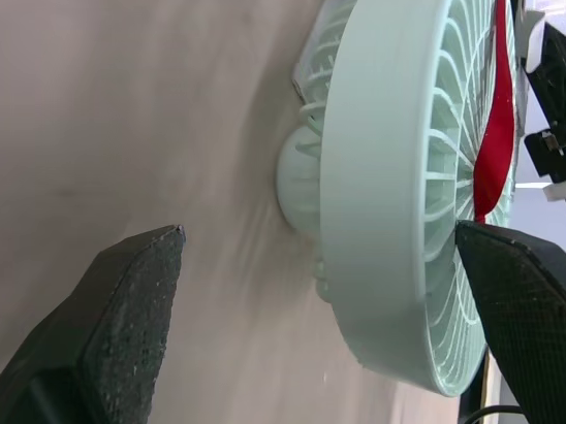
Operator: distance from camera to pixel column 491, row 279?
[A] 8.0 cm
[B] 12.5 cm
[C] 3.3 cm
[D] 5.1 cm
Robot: [A]
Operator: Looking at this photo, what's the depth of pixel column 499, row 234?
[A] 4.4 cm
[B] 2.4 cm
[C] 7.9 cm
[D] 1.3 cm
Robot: [C]
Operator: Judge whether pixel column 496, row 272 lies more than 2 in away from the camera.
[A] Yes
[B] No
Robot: [A]
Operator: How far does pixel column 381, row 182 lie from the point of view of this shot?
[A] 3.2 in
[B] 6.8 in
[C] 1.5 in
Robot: [A]
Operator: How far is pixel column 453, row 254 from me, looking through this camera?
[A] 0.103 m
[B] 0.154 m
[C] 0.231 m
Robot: [A]
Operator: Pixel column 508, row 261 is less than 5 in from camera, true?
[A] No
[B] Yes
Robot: [B]
